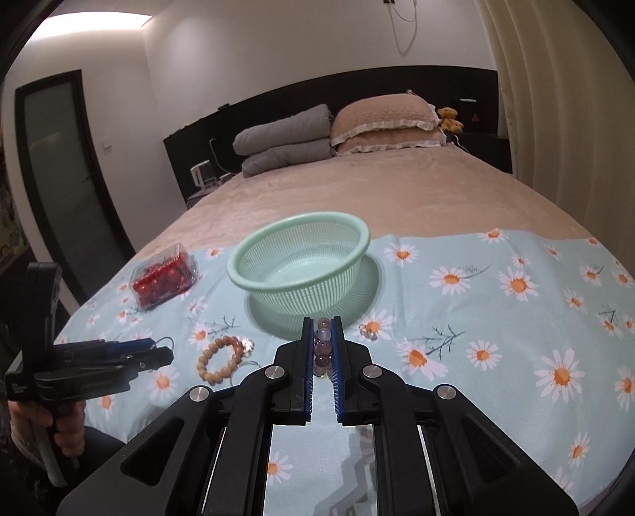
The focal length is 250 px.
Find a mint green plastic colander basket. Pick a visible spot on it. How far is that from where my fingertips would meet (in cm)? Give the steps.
Where the fingertips would meet: pixel (318, 331), depth ≈ 12.9 cm
Mint green plastic colander basket: pixel (298, 264), depth ≈ 44.1 cm
Ahead = object depth - fingertip depth = 44.1 - 12.9 = 31.2 cm
Right of the fingertips ≈ -3.3 cm
Down from the fingertips ≈ -3.6 cm
Straight-line distance = √(ahead² + right² + down²) = √(31.2² + (-3.3)² + (-3.6)²) = 31.6 cm
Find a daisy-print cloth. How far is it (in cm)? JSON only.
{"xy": [521, 319], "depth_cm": 21.1}
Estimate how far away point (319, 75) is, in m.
1.433
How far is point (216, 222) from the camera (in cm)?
80.2
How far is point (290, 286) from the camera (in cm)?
26.4
